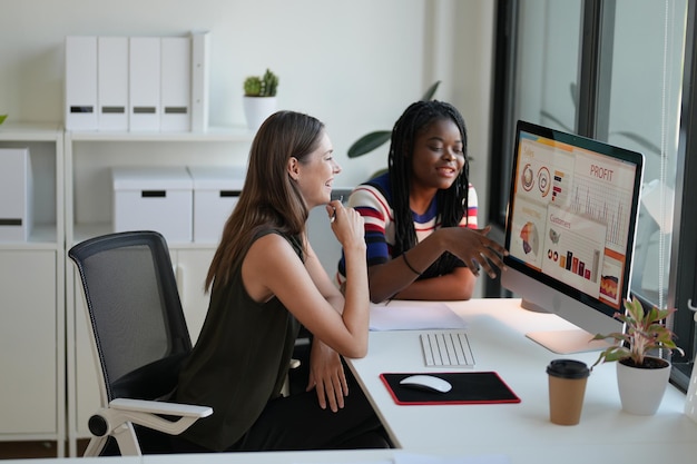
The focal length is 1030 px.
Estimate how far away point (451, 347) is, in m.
2.324
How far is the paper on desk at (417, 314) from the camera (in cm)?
260.9
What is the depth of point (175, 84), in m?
3.678
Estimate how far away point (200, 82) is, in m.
3.670
